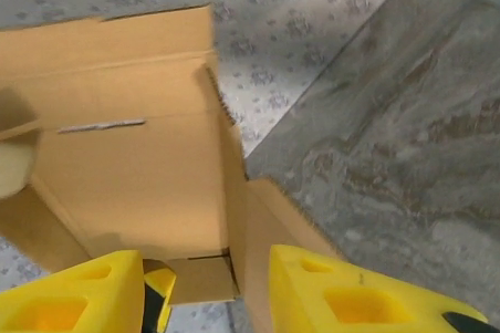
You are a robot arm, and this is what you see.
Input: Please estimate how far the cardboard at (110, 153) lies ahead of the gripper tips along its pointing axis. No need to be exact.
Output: Along the tool axis, the cardboard at (110, 153) sits beyond the tool tip by 0.19 meters.
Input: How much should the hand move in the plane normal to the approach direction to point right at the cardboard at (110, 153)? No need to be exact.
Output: The sideways and vertical offset from the gripper's axis to the cardboard at (110, 153) is 0.06 meters to the left and 0.09 meters down.
